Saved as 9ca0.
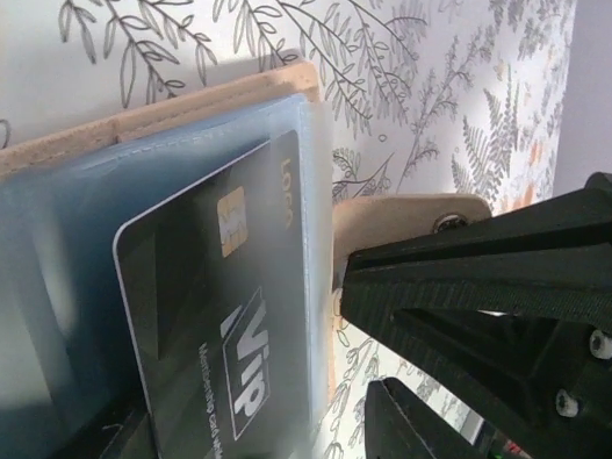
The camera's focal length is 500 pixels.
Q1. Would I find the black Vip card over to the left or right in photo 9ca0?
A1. Left.

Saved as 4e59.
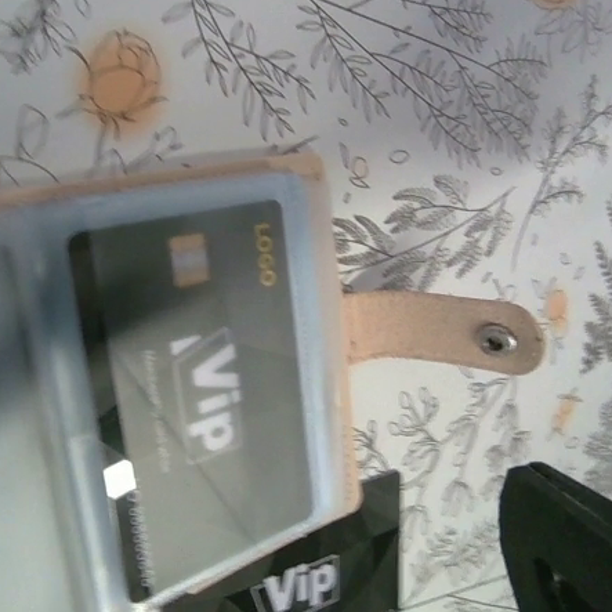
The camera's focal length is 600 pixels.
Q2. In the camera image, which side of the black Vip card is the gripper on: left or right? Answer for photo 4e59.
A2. Right.

